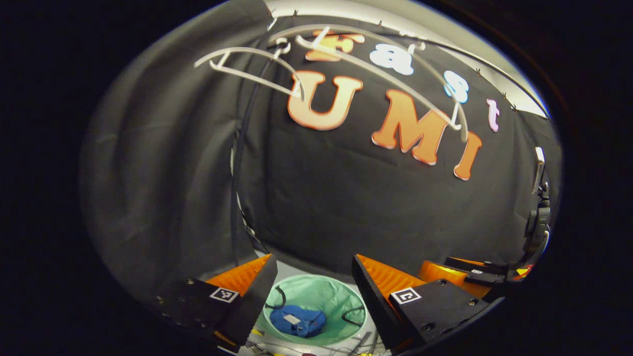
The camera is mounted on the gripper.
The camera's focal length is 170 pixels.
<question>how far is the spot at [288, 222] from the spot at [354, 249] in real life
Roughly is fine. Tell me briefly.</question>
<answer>About 310 millimeters.</answer>
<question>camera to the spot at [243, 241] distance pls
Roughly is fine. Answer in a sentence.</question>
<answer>The depth is 539 millimeters.</answer>
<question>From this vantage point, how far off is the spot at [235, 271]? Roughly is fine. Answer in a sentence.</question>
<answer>Its depth is about 92 millimeters.</answer>
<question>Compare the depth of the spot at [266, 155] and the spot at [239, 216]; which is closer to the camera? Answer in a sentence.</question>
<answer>The spot at [239, 216] is closer to the camera.</answer>
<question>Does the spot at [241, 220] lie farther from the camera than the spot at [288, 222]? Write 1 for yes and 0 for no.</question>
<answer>0</answer>
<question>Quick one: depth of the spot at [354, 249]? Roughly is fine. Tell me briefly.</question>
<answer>612 millimeters from the camera.</answer>
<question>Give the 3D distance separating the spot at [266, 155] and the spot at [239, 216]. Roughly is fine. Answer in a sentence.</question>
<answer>That's roughly 287 millimeters.</answer>
